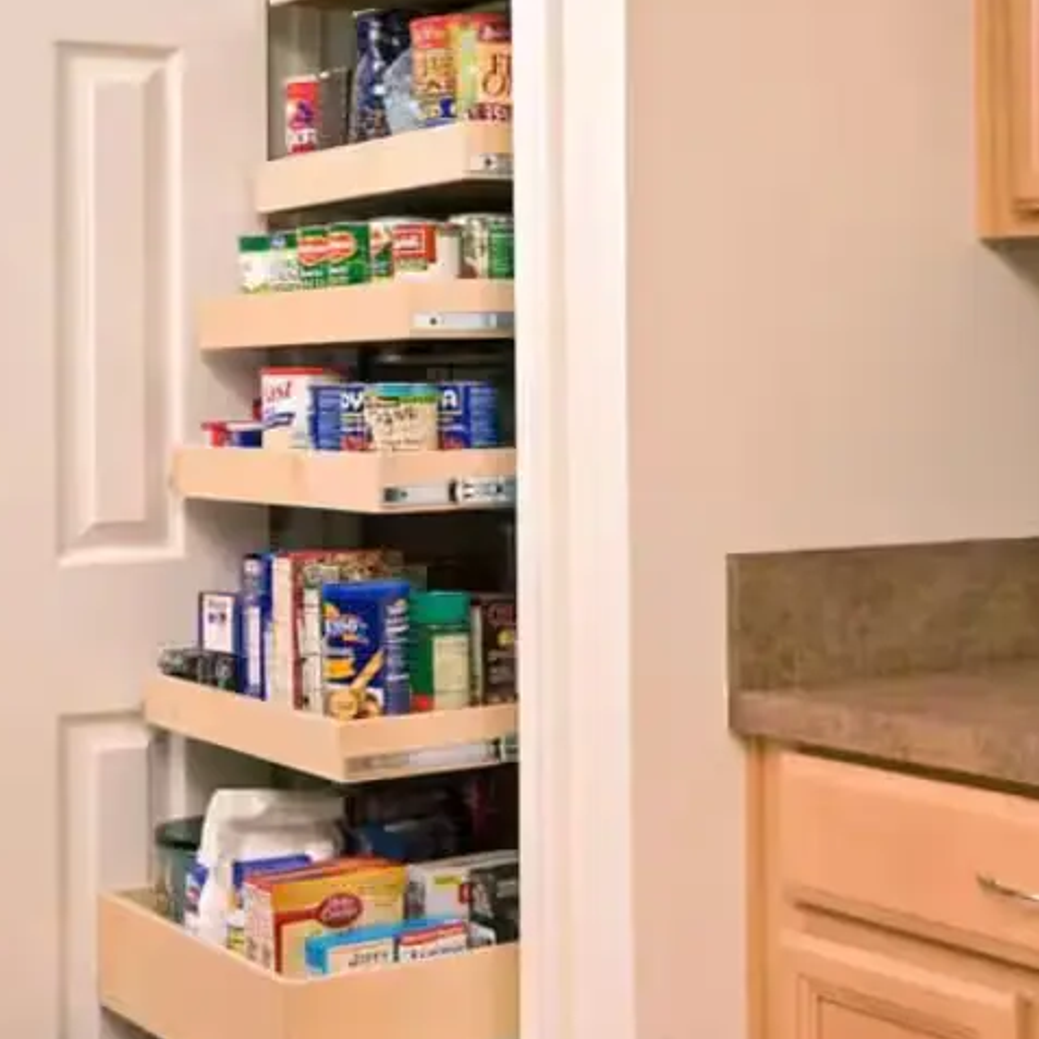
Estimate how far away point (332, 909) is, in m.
2.332
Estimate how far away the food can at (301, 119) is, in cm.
265.0
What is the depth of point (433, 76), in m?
2.412
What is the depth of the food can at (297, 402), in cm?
246.1
